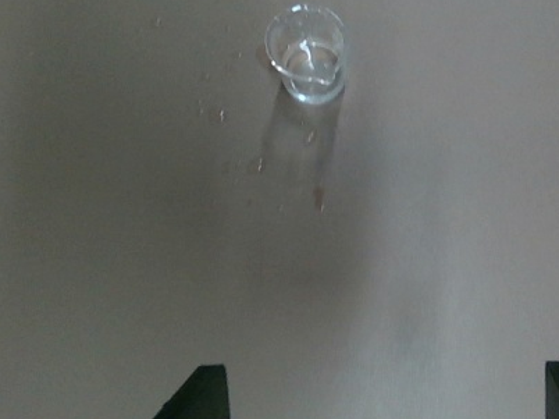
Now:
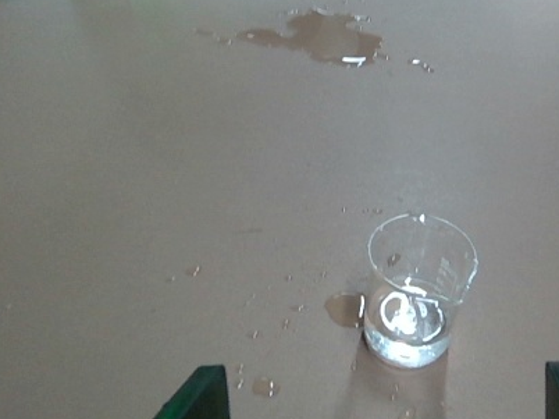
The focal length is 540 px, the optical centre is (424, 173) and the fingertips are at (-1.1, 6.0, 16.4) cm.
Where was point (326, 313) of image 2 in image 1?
[256, 59]
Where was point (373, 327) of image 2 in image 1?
[286, 76]
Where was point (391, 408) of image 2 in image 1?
[300, 130]
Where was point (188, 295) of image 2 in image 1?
[155, 44]
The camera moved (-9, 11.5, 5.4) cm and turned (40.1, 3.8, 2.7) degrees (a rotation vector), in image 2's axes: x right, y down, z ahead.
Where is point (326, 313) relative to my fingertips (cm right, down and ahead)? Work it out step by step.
Same point in image 1: (256, 59)
Lens distortion: small
Without the rotation = (256, 59) rotated by (-40.1, -3.8, -2.7) degrees = (196, 476)
Shift in y = 476 − 313 = 163 px
Pixels from centre = 476 − 173 = 303 px
Depth = (focal length × move down − pixels from centre × move ahead) / shift = (540 × 11.5 − 303 × 5.4) / 163 = (6210 − 1636.2) / 163 = 4573.8 / 163 = 28.1 cm
Right of the camera = (x − centre x) × depth / focal length = (326 − 424) × 28.1 / 540 = -5.1 cm
Down from the camera = (y − centre y) × depth / focal length = (313 − 173) × 28.1 / 540 = 7.3 cm
From the fingertips = (right, down, depth) − fingertips = (-5.1, 7.3, 28.1) − (-1.1, 6.0, 16.4) = (-4.0, 1.3, 11.7) cm
Would closing now pinch that exact spot? no
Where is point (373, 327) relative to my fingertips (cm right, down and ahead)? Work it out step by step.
Same point in image 1: (286, 76)
Lens distortion: small
Without the rotation = (286, 76) rotated by (-40.1, -3.8, -2.7) degrees = (228, 496)
Shift in y = 496 − 327 = 169 px
Pixels from centre = 496 − 173 = 323 px
Depth = (focal length × move down − pixels from centre × move ahead) / shift = (540 × 11.5 − 323 × 5.4) / 169 = (6210 − 1744.2) / 169 = 4465.8 / 169 = 26.4 cm
Right of the camera = (x − centre x) × depth / focal length = (373 − 424) × 26.4 / 540 = -2.5 cm
Down from the camera = (y − centre y) × depth / focal length = (327 − 173) × 26.4 / 540 = 7.5 cm
From the fingertips = (right, down, depth) − fingertips = (-2.5, 7.5, 26.4) − (-1.1, 6.0, 16.4) = (-1.4, 1.5, 10.0) cm
Would closing now pinch that exact spot? no
